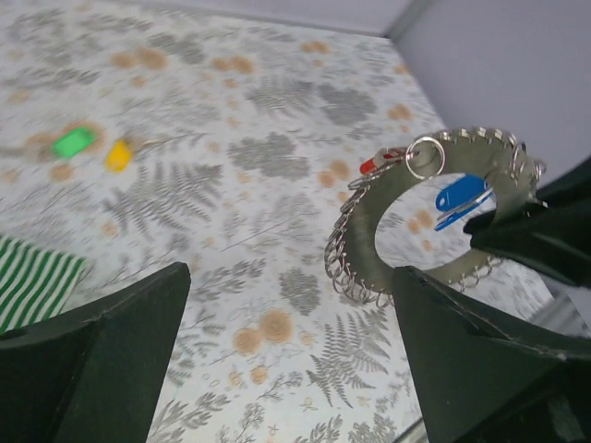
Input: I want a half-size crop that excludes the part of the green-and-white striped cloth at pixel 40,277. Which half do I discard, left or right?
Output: left
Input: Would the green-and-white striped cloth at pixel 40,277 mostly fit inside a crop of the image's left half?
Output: yes
